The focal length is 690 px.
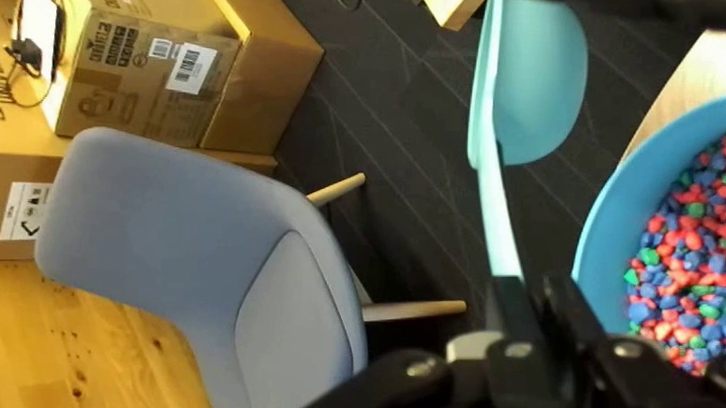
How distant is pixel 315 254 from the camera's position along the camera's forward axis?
4.887 feet

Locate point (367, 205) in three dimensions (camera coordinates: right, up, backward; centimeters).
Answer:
(1.4, -0.5, -187.2)

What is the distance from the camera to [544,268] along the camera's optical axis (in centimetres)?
147.7

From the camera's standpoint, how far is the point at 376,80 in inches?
72.44

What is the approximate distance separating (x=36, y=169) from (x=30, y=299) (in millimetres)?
316

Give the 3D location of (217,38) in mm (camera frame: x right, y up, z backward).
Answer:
(-350, 400, -1734)

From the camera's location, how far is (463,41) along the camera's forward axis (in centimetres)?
164.9

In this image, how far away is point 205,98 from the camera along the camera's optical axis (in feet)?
6.03

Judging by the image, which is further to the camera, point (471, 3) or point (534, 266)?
point (534, 266)

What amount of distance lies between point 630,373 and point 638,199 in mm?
204

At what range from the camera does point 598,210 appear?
30.2 cm

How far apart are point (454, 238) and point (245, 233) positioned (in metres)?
0.50

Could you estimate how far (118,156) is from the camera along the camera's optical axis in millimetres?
1411

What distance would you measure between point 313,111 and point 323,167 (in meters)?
0.17

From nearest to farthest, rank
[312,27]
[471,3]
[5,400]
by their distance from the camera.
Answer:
[471,3]
[5,400]
[312,27]

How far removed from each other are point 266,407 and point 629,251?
1.38 metres

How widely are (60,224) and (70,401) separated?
40.4 centimetres

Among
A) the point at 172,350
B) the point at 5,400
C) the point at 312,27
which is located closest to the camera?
the point at 5,400

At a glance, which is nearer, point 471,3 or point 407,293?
point 471,3

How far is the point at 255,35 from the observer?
1.80 meters

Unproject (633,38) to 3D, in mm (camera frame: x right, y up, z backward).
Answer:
(530, 323, -1341)

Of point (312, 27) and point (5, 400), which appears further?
point (312, 27)

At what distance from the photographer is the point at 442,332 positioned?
1704 millimetres
